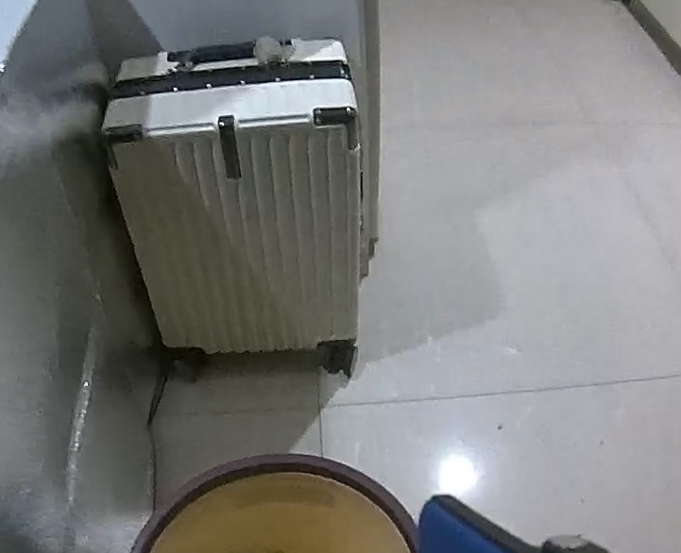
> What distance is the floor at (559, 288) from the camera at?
The estimated depth of the floor at (559, 288) from the camera is 1.40 metres.
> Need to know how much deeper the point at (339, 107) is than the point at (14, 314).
Relative to the point at (14, 314), the point at (339, 107) is further back by 0.30 metres.
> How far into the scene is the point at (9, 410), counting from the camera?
The depth of the point at (9, 410) is 0.57 metres.
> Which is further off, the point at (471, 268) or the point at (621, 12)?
Of the point at (471, 268) and the point at (621, 12), the one farther from the camera is the point at (621, 12).
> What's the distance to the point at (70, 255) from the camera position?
From the viewpoint of this photo, the point at (70, 255) is 0.77 metres away.
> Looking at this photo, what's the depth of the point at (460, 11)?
The distance between the lens and the point at (460, 11) is 2.24 metres.
